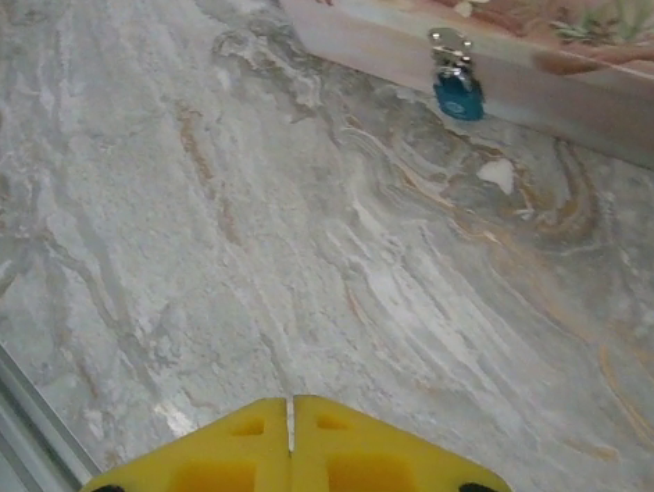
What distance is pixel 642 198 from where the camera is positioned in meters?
0.30

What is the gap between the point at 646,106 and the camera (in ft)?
0.80

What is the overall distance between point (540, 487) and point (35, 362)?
32.3 cm

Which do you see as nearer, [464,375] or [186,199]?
[464,375]

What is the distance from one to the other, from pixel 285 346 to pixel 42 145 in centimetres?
26.1

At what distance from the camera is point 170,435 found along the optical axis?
1.084ft

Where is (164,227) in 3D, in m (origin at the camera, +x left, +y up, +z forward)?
(0.112, 0.013, 0.366)

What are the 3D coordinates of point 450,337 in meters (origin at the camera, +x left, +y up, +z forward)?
(-0.067, -0.049, 0.304)

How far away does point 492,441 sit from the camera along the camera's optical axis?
287 mm

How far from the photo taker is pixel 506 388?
0.29 metres

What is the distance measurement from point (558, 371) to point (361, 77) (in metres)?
0.21

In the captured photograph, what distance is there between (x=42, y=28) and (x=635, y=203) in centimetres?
46.8

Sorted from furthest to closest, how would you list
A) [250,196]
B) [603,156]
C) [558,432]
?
[250,196]
[603,156]
[558,432]

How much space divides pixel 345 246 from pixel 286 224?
0.135 feet

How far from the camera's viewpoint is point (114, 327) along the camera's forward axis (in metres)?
0.36

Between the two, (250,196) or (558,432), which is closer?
(558,432)

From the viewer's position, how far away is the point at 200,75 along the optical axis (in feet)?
1.27

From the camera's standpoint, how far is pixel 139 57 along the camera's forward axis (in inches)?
16.06

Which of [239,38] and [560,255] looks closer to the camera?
[560,255]

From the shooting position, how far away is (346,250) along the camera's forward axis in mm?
330

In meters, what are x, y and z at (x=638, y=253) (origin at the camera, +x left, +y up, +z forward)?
(-0.160, -0.004, 0.291)

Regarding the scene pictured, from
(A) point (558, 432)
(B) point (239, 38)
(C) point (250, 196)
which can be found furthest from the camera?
(B) point (239, 38)

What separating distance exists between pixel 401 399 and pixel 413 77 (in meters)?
0.19
